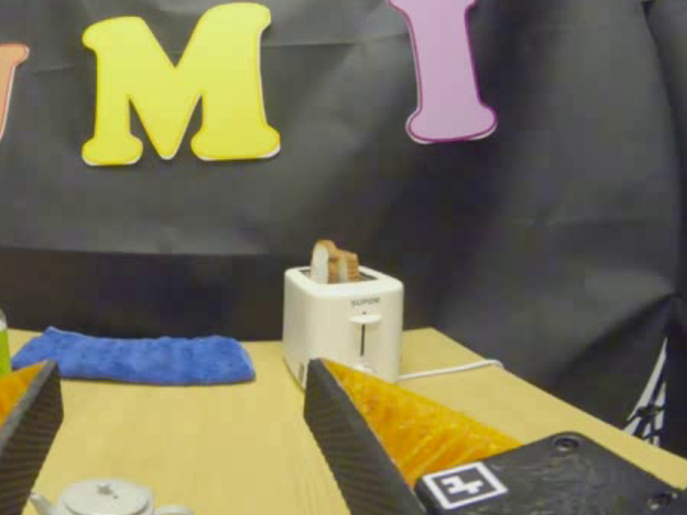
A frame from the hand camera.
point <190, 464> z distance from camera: 0.417 m.
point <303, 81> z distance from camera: 0.757 m.
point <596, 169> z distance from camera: 0.762 m.
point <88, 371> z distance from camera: 0.586 m.
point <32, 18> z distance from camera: 0.707 m.
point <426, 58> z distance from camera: 0.729 m.
